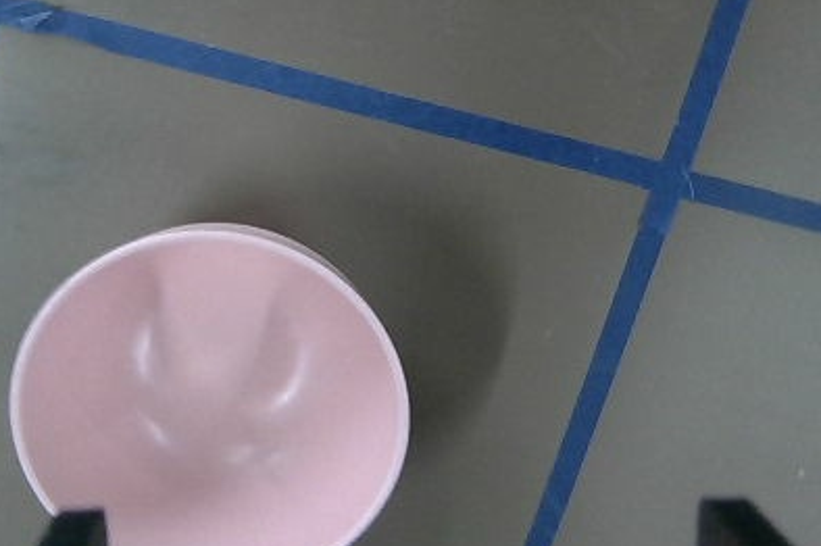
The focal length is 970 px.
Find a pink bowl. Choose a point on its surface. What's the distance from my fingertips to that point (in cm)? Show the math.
Where the fingertips would meet: at (397, 526), depth ≈ 16.0 cm
Pink bowl: at (207, 382), depth ≈ 34.1 cm
Forward = object depth - fingertip depth = 34.1 - 16.0 = 18.1 cm
Right of the fingertips ≈ -5.3 cm
Down from the fingertips ≈ 1.4 cm
Distance = √(forward² + right² + down²) = √(18.1² + (-5.3)² + 1.4²) = 18.9 cm
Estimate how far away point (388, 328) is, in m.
0.340
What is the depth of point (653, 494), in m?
0.353
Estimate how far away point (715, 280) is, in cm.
33.2
